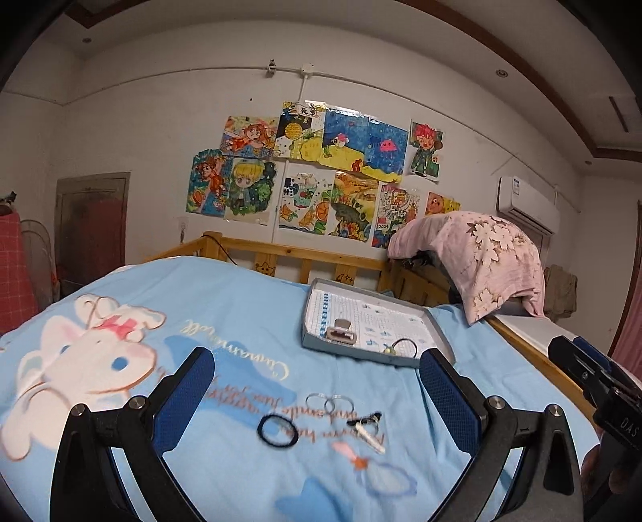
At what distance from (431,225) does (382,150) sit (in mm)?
610

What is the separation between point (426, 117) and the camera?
1.19 m

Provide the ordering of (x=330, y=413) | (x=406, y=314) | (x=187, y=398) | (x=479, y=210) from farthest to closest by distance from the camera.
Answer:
(x=479, y=210)
(x=406, y=314)
(x=330, y=413)
(x=187, y=398)

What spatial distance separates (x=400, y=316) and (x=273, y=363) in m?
0.41

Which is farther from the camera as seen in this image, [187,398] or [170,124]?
[170,124]

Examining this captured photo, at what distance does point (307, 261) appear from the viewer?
135.5 centimetres

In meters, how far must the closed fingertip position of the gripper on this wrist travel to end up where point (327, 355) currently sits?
0.35

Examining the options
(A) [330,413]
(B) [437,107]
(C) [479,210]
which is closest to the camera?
(A) [330,413]

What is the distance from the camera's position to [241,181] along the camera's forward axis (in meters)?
1.24

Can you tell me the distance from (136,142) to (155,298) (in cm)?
141.4

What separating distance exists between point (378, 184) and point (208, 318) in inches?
48.07

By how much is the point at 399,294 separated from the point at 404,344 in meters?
0.86

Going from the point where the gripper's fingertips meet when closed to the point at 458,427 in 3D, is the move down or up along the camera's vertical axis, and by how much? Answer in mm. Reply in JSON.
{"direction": "down", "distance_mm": 17}

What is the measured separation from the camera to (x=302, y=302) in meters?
0.58

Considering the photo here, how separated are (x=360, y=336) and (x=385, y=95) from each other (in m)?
1.41

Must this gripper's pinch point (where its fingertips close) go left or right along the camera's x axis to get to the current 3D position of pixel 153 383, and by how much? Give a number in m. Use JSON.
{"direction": "left", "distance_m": 0.195}

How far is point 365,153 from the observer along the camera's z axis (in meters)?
1.25

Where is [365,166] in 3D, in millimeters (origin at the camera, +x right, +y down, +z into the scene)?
(271, -644, 1269)

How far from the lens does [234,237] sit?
132.5 centimetres

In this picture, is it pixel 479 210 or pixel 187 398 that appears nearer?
pixel 187 398

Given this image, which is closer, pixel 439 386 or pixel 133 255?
pixel 439 386

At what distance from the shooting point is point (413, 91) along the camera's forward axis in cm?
113.5

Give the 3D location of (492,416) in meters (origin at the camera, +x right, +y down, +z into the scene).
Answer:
(0.056, 0.043, 0.055)

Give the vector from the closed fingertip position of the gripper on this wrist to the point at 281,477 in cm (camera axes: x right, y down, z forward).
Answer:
(-3.7, 17.0, 6.7)

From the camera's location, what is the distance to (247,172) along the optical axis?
122.5cm

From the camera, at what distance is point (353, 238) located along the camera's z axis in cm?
138.7

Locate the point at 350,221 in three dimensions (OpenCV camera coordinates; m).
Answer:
(0.187, -0.335, 1.355)
